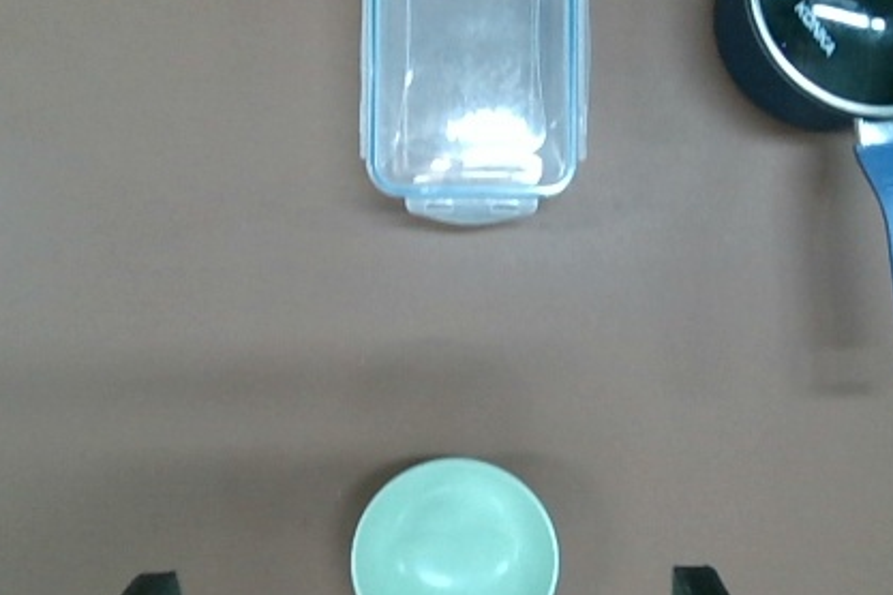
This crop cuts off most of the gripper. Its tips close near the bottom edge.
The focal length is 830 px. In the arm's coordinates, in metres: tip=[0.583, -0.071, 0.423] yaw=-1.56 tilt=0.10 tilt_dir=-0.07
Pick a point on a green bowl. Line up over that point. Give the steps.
Green bowl: pixel (455, 559)
Spot straight below the gripper: (457, 356)
Gap right in the picture ≈ -0.004 m
Gap up in the picture ≈ -0.144 m
Picture right, in the arm's axes = (cos(yaw), sin(yaw)) = (cos(-1.56), sin(-1.56)) = (0.011, -1.000)
Picture up, in the arm's axes = (-sin(yaw), cos(yaw)) = (1.000, 0.011)
Move = gap right * picture right + gap up * picture up = -0.004 * (0.011, -1.000) + (-0.144) * (1.000, 0.011) = (-0.144, 0.002) m
New position = tip + move = (0.583, -0.071) + (-0.144, 0.002) = (0.439, -0.069) m
Length of the move = sqrt((-0.144)^2 + 0.002^2) = 0.144 m
Lined up to begin with (within 0.02 m)? 0.144 >= 0.02, so no
